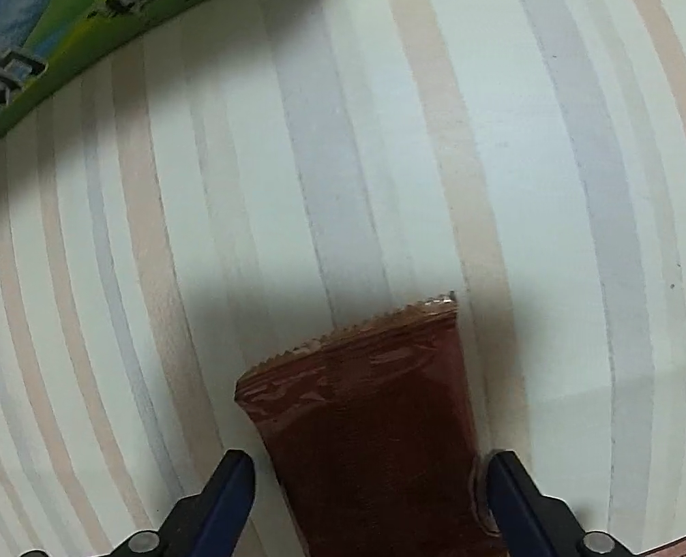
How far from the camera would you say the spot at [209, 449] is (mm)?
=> 97 mm
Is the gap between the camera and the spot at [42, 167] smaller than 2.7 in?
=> no
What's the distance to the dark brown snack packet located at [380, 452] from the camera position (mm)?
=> 91 mm
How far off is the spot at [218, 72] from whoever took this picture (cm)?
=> 9.1 cm
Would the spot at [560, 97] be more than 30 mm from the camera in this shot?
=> yes
